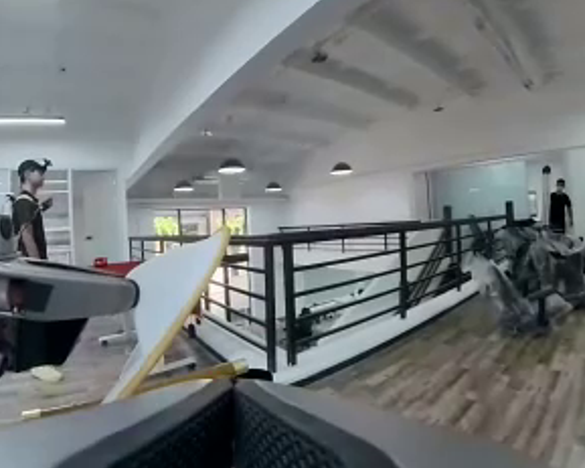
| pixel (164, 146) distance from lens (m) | 3.54 |
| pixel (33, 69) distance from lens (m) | 3.26 |
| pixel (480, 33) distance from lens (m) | 3.33 |
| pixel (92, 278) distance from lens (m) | 0.18 |
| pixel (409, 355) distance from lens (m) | 2.32 |
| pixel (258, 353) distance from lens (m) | 2.21 |
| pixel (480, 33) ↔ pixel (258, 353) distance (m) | 4.58 |
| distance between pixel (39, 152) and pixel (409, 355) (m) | 6.16 |
